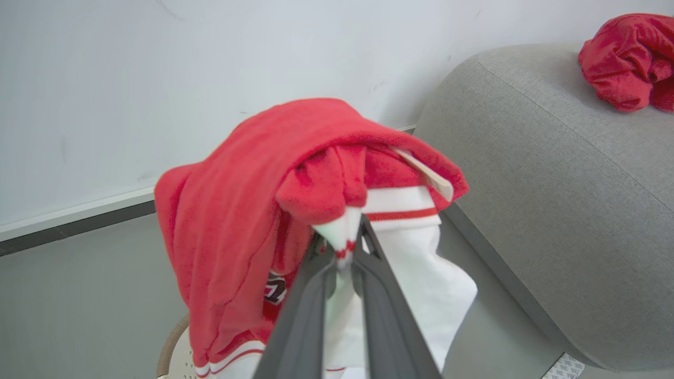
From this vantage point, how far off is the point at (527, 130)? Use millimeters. 378mm, roughly.
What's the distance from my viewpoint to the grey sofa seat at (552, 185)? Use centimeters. About 35.9cm.
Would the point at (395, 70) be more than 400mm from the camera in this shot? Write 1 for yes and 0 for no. 1
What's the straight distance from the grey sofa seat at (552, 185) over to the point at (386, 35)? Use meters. approx 0.382m
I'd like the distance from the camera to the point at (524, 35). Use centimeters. It's roughly 64.0cm from the lens.
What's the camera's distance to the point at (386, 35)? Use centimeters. Looks like 47.8cm.
